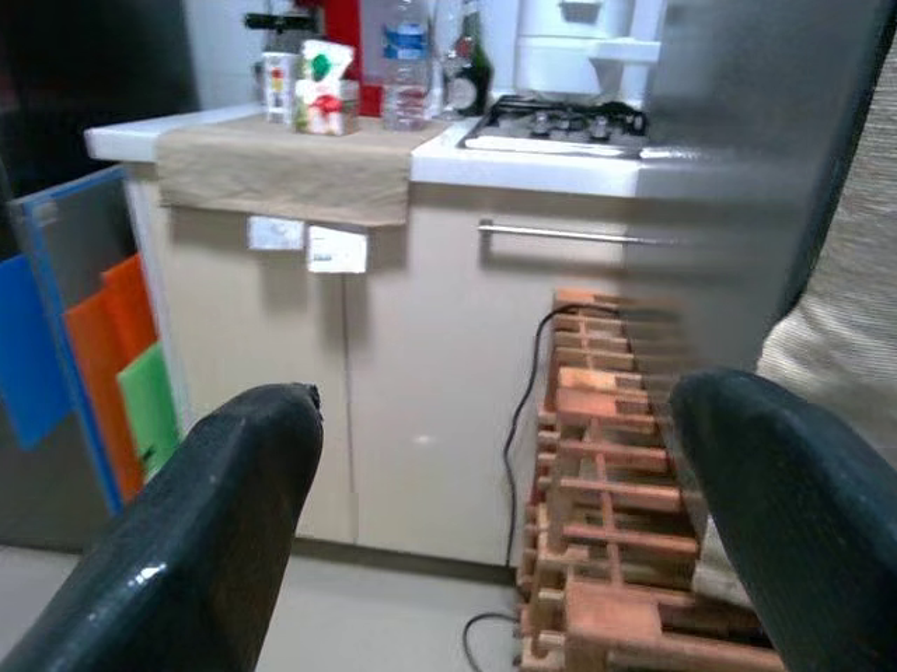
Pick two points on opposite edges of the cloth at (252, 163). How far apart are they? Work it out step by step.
True span: about 30.8 cm
Edge pixels: (159, 156), (408, 175)
Apparent span = sqrt((408 - 159)^2 + (175 - 156)^2) = 250 px
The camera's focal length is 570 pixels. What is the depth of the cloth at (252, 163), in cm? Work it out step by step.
Distance from the camera = focal length * true span / apparent span = 570 * 30.8 / 250 = 70.2 cm
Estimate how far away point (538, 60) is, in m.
0.878
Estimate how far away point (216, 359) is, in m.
0.850
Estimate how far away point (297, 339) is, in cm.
81.5
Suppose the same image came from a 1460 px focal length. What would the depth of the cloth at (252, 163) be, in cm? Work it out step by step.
Distance from the camera = focal length * true span / apparent span = 1460 * 30.8 / 250 = 179.9 cm
